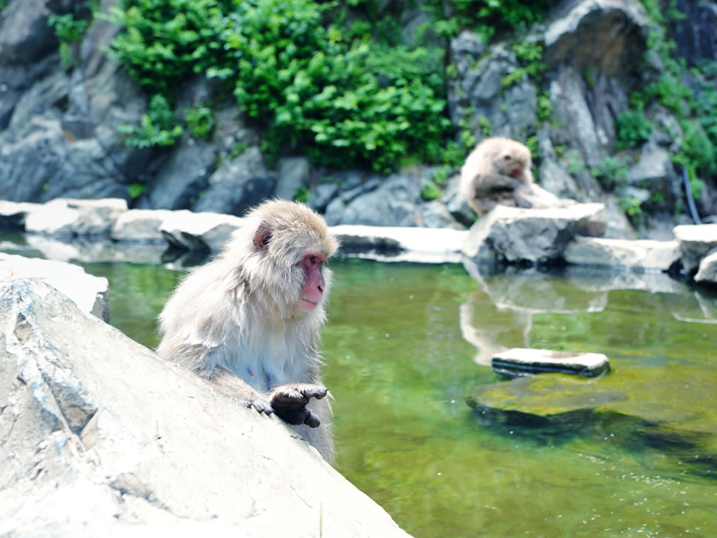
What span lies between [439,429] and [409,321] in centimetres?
272

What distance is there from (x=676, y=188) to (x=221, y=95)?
8.33 meters

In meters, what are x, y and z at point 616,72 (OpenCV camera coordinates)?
(4.59, -3.49, 14.35)

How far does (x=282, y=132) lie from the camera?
14.5 meters

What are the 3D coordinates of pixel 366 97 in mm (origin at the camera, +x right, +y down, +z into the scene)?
(135, -2999, 14111)

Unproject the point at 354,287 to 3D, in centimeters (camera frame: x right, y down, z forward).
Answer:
(-5, 20, 893)

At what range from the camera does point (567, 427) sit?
4567 mm

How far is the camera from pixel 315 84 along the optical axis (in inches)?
568

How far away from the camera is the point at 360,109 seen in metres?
14.2

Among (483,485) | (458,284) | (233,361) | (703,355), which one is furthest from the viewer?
(458,284)

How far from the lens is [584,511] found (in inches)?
139

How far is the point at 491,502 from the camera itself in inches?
144

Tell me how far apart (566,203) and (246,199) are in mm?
5838

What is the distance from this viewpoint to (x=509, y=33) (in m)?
14.1

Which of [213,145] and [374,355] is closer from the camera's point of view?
[374,355]

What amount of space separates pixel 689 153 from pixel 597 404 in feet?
34.6

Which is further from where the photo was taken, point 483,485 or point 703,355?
point 703,355

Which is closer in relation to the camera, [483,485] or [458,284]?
[483,485]

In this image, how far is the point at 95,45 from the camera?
15816 millimetres

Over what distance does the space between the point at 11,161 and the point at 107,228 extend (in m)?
3.85

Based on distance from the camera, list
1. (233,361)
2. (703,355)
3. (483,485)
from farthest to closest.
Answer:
(703,355)
(483,485)
(233,361)

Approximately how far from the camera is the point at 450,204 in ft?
43.9

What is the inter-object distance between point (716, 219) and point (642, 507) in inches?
454
